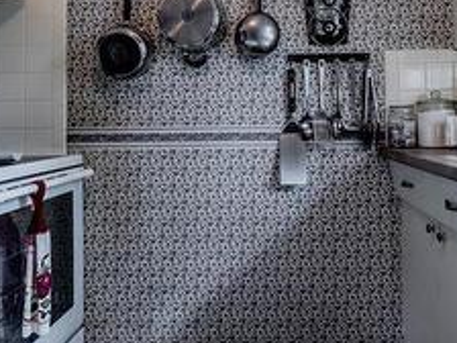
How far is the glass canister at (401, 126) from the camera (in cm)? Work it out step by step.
Endpoints: (401, 105), (401, 147)
True size ~ 15.6 cm
Apparent size = 147 - 105 = 42 px
Focal length ~ 530 px
Distance from the camera = focal length * true size / apparent size = 530 * 15.6 / 42 = 196.9 cm
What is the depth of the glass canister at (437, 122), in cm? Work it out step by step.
Endpoints: (435, 90), (435, 148)
True size ~ 20.4 cm
Apparent size = 148 - 90 = 58 px
Distance from the camera = focal length * true size / apparent size = 530 * 20.4 / 58 = 186.4 cm
